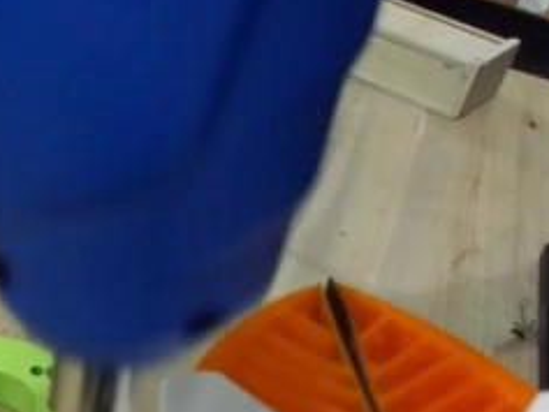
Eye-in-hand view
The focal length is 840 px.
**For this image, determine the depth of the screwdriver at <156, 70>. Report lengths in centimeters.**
7.2 cm

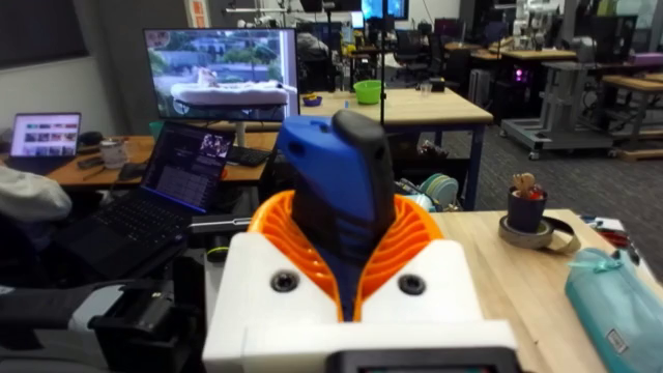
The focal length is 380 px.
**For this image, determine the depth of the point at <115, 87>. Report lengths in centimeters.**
285.3 cm

